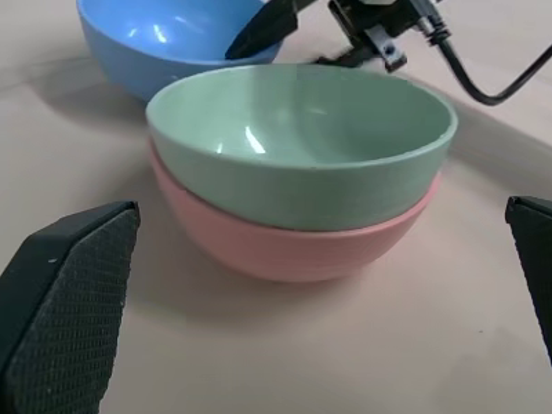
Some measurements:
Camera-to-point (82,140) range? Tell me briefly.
Looks like 33 cm.
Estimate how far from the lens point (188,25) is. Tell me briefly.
Depth: 40 cm.
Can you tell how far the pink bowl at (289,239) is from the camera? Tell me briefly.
Looks like 20 cm.
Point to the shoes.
I can't see the shoes here.
